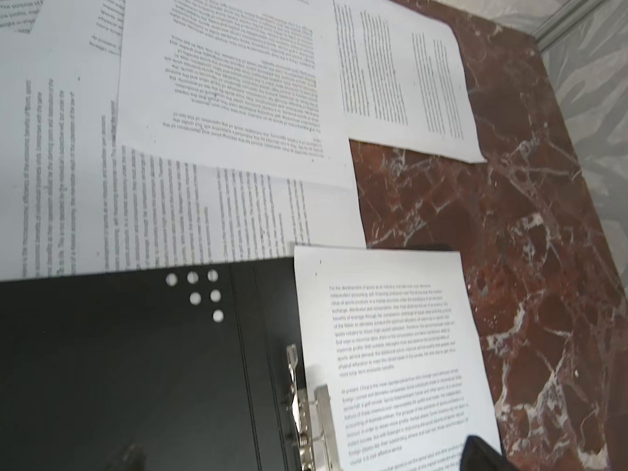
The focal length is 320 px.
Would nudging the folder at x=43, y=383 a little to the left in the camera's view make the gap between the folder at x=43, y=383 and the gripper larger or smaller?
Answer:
Larger
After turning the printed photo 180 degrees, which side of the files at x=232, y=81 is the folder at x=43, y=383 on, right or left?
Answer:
Right
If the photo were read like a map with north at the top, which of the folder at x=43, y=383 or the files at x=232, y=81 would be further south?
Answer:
The folder
